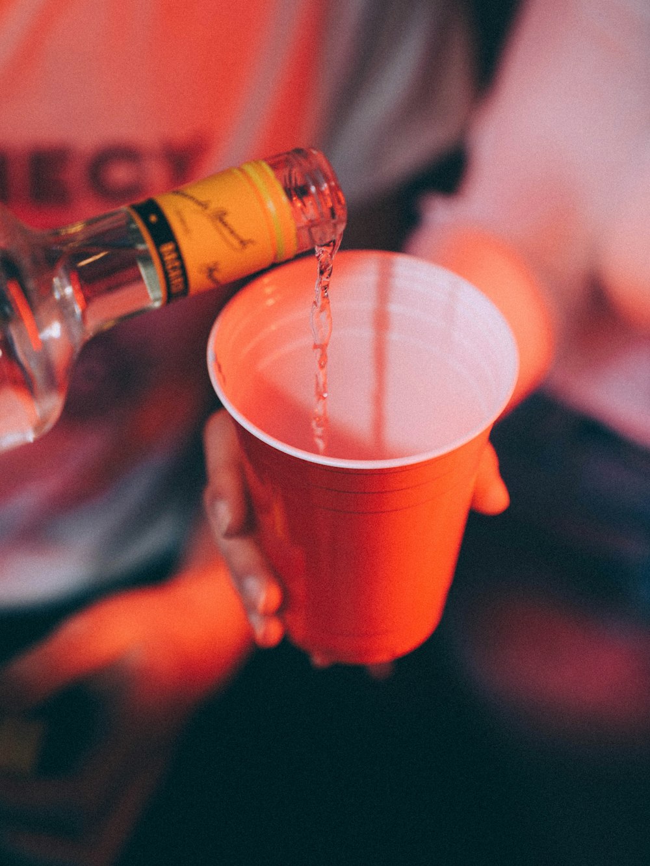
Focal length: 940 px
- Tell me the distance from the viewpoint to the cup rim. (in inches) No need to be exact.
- 10 inches
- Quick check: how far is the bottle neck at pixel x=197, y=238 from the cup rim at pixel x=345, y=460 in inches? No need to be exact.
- 3 inches
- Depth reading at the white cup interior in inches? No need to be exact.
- 14 inches
